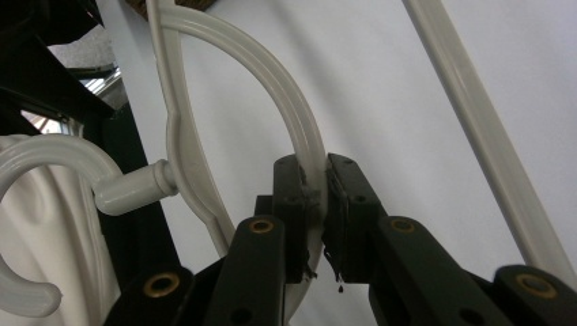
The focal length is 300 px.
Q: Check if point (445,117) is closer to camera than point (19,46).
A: Yes.
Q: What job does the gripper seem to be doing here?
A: Handling a clothes hanger
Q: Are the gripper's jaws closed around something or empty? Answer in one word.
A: Closed
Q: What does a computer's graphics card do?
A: It processes the images that are shown on the screen.
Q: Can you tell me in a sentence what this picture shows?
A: A black gripper is holding a white plastic clothes hanger over a white surface, with some pale fabric off to the left.
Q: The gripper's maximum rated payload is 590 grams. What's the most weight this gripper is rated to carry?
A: 590 grams
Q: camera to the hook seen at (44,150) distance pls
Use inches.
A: 3.4 inches.
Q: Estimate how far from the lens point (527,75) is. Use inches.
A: 8.0 inches.
